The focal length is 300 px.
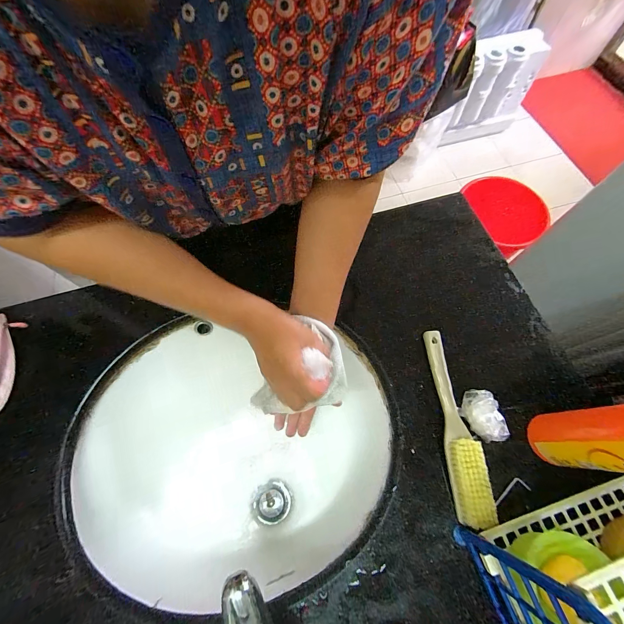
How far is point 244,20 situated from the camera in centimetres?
16.3

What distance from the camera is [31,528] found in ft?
1.234

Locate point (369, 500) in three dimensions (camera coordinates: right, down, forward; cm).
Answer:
(8.8, 28.6, 45.8)

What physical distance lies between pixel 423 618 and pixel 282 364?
301 mm

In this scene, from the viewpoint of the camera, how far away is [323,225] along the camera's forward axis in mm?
349

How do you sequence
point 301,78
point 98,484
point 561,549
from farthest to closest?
point 98,484
point 561,549
point 301,78

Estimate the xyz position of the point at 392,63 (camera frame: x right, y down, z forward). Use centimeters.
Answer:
(5.4, -16.6, 20.2)

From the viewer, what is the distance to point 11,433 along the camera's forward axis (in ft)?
1.314

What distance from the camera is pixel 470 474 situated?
33.7cm

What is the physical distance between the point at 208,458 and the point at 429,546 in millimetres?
349

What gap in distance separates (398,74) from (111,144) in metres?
0.206

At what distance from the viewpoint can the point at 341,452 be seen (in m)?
0.498

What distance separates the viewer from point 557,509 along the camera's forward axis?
0.326 metres

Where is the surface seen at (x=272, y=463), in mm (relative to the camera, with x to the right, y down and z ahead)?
(-67, 258, 512)

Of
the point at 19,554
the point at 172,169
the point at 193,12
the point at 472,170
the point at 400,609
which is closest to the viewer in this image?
the point at 193,12

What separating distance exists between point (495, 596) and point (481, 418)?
0.552ft

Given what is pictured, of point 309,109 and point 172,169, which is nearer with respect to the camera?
point 309,109

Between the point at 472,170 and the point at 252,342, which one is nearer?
the point at 252,342

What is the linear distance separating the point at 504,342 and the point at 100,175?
1.685ft

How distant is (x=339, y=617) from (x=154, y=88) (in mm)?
489

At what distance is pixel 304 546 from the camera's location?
453 mm

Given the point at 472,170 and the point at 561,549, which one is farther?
the point at 472,170

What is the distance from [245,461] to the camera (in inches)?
20.14
